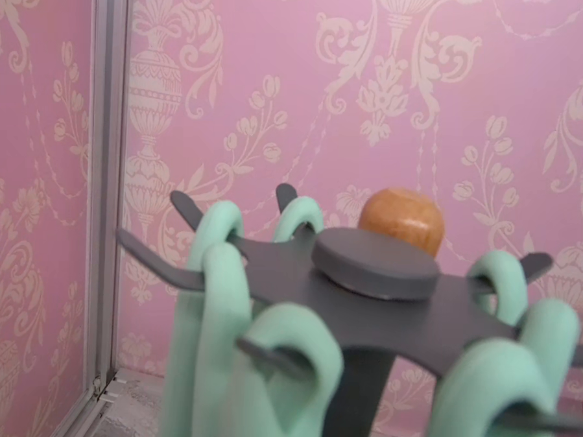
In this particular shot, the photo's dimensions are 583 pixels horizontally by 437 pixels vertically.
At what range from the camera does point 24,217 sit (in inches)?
16.49

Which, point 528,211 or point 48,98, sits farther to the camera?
point 528,211

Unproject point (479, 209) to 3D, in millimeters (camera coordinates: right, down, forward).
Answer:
(223, -9, 551)

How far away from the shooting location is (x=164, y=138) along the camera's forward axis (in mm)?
555

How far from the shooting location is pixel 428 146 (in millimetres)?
534

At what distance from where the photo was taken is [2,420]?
439 mm

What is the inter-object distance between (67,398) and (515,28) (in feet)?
2.321

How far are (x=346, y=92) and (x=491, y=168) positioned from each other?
0.189 metres

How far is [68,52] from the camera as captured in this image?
0.446 meters

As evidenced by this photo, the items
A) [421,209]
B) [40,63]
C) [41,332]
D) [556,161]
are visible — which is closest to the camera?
[421,209]

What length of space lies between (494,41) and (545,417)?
1.659 feet

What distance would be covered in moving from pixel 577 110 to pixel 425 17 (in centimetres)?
19.2

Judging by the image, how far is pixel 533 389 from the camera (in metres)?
0.071

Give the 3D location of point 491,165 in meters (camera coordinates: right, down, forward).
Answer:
(0.229, -0.057, 0.535)

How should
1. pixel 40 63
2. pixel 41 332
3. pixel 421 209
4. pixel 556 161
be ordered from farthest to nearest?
1. pixel 556 161
2. pixel 41 332
3. pixel 40 63
4. pixel 421 209

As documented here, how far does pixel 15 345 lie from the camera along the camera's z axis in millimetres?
440

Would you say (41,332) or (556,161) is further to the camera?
(556,161)

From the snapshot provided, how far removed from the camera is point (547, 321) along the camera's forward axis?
0.285 feet

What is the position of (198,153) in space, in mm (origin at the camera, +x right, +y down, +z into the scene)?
(-124, -78, 558)

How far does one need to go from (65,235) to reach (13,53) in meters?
0.212

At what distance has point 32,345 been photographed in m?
0.472

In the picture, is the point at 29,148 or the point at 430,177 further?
the point at 430,177

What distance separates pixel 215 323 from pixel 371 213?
0.194ft
